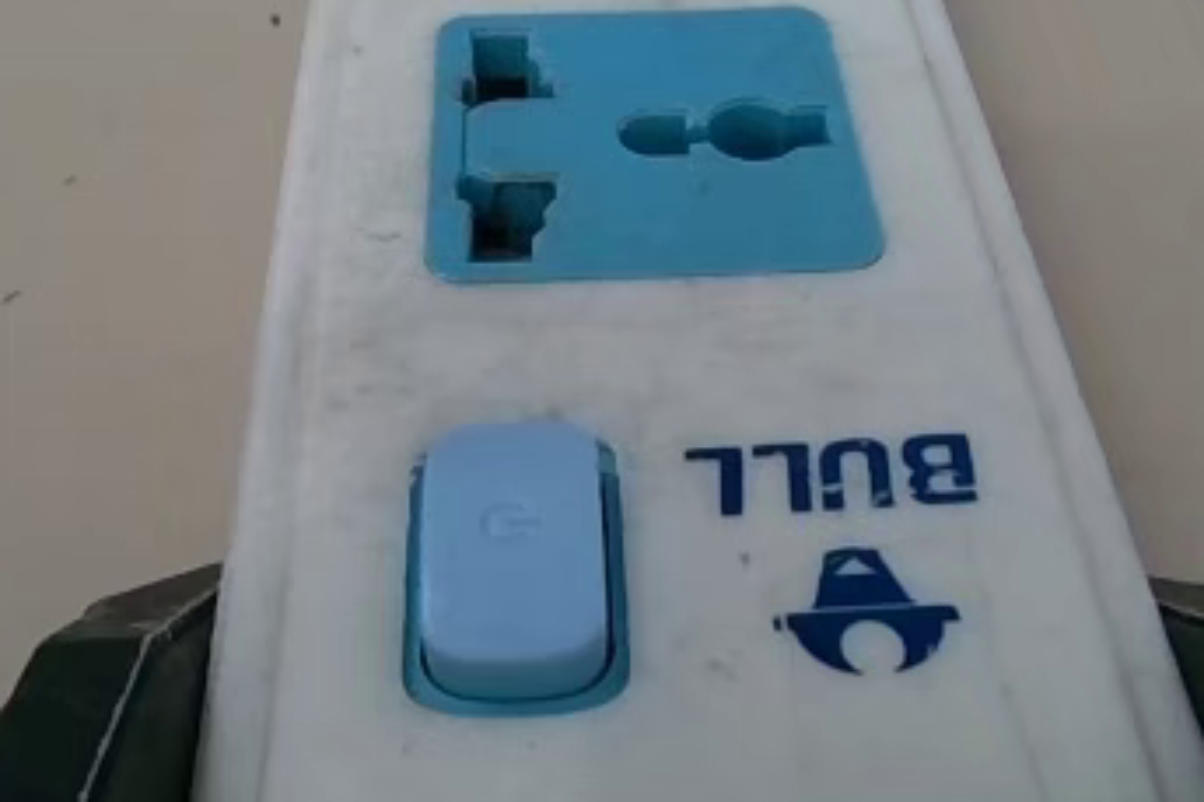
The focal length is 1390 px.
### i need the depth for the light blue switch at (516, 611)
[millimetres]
74 mm

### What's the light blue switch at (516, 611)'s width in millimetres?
10 mm

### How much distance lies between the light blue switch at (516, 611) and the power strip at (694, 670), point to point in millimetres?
10 mm

